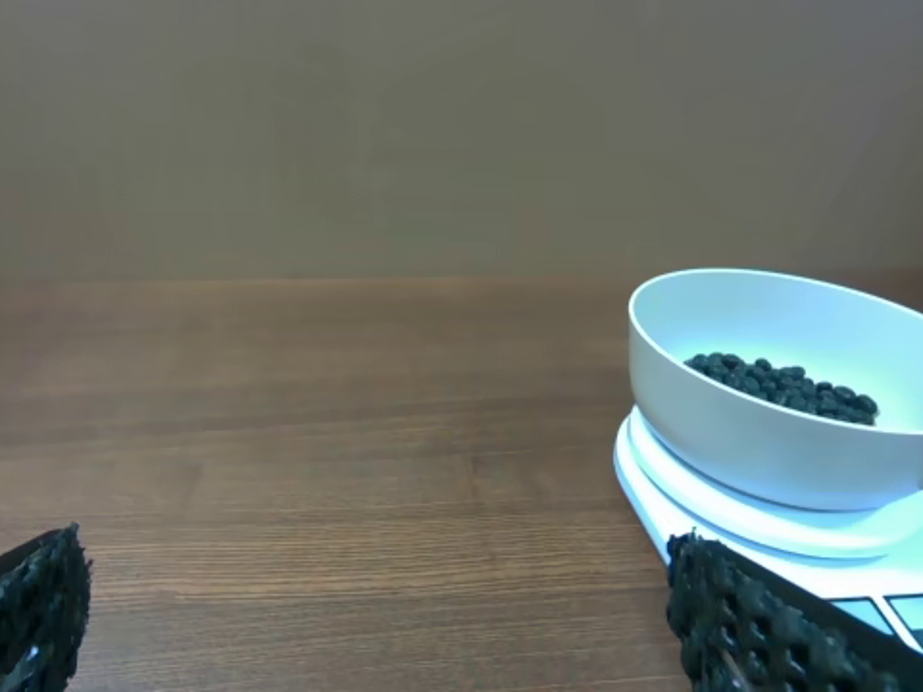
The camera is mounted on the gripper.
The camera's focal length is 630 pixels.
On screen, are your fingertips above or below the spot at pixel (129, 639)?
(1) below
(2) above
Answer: (2)
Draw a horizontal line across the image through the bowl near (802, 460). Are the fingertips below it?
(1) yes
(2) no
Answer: (1)
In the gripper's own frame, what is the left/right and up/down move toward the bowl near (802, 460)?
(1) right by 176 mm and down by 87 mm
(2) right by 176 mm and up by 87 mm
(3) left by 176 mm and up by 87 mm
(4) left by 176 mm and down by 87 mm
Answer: (1)
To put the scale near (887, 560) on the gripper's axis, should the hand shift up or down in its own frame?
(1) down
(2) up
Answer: (1)
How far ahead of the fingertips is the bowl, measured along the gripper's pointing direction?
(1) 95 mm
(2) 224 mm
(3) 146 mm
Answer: (3)
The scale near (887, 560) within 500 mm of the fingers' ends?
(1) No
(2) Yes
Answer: (2)
